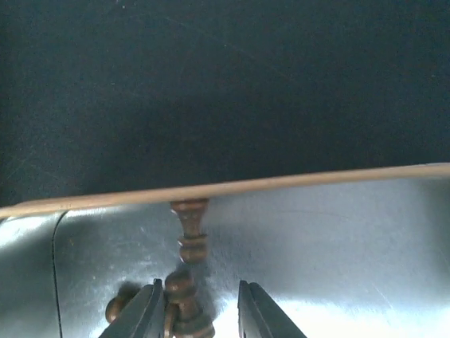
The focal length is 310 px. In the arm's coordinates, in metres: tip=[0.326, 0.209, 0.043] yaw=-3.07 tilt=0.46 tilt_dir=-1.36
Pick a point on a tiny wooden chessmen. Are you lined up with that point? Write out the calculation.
Tiny wooden chessmen: at (193, 328)
Spot straight below the gripper: (205, 275)
Offset right in the image ≈ -0.003 m
Offset up in the image ≈ -0.017 m
Image right, in the arm's axes = (cos(yaw), sin(yaw)) = (cos(-3.07), sin(-3.07)) = (-0.997, -0.072)
Image up, in the arm's axes = (-sin(yaw), cos(yaw)) = (0.072, -0.997)
Move = offset right * image right + offset up * image up = -0.003 * (-0.997, -0.072) + (-0.017) * (0.072, -0.997) = (0.002, 0.017) m
Goal = tip + move = (0.326, 0.209) + (0.002, 0.017) = (0.328, 0.226) m
Distance to move = sqrt(0.002^2 + 0.017^2) = 0.017 m
Lined up (within 0.02 m)? 0.017 < 0.02, so yes
